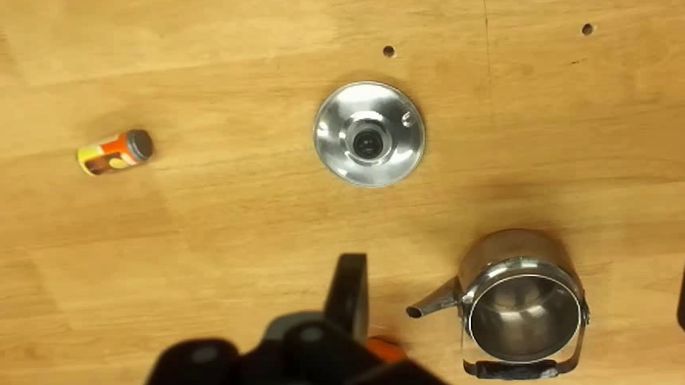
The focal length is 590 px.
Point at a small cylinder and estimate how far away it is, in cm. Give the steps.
Pixel: (115, 152)
Opposite edges: (82, 167), (151, 140)
Size in pixels = sqrt((151 - 82)**2 + (167 - 140)**2) = 74 px
Real size ~ 6.0 cm
Distance from the camera = focal length * real size / size in pixels = 590 * 6.0 / 74 = 47.8 cm
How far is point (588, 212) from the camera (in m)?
0.545
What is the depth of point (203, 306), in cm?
60.1
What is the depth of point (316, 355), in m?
0.107
